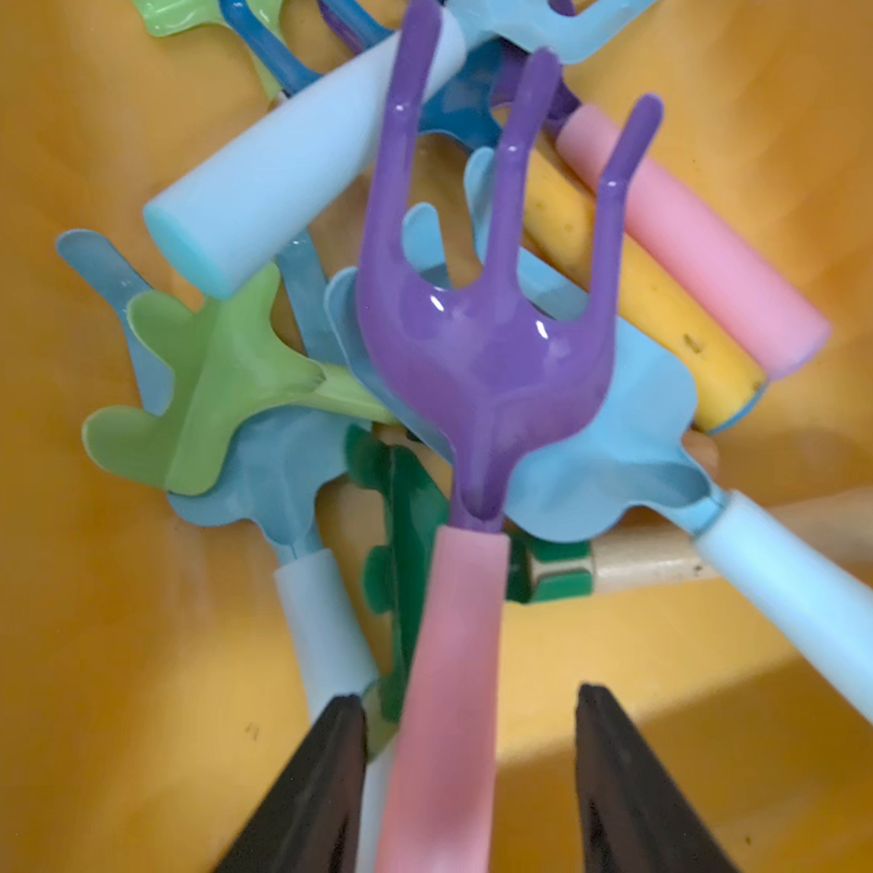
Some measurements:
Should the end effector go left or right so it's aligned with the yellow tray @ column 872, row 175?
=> right
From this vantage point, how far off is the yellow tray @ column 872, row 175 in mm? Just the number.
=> 131
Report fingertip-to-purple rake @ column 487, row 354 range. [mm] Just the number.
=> 64
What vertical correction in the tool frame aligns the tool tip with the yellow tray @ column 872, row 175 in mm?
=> 78 up
